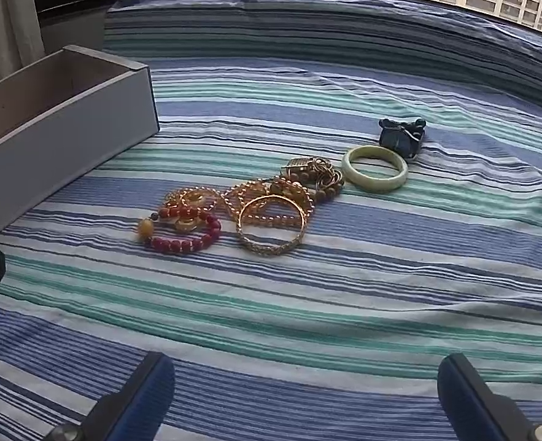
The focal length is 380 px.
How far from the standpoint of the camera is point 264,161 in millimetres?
446

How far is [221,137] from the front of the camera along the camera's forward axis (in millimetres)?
489

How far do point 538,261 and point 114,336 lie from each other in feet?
1.352

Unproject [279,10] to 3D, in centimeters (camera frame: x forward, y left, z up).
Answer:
(66.6, -0.9, 41.6)

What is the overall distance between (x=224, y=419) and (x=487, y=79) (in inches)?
29.16

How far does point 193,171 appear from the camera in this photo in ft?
1.433

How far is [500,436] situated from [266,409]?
19.9 centimetres

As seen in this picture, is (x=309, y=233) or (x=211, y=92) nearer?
(x=309, y=233)

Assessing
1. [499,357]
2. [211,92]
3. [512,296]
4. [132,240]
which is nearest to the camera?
[499,357]

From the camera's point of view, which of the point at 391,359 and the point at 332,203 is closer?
the point at 391,359

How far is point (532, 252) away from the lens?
33.0cm

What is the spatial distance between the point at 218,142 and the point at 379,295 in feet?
0.943

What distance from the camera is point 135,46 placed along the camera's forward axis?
75.2 centimetres

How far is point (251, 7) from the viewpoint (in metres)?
0.672

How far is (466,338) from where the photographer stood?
0.266 metres

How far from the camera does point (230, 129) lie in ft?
1.648

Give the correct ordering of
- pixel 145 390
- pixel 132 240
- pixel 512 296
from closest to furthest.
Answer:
1. pixel 145 390
2. pixel 512 296
3. pixel 132 240

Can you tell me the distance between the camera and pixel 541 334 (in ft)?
0.853

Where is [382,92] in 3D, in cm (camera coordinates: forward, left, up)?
(58.9, -18.2, 21.7)

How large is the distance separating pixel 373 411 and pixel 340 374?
0.037 meters

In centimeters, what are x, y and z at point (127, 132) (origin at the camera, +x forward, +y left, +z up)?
(46.7, 19.1, 11.7)

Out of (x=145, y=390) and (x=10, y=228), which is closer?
(x=145, y=390)

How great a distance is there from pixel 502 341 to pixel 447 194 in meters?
0.191
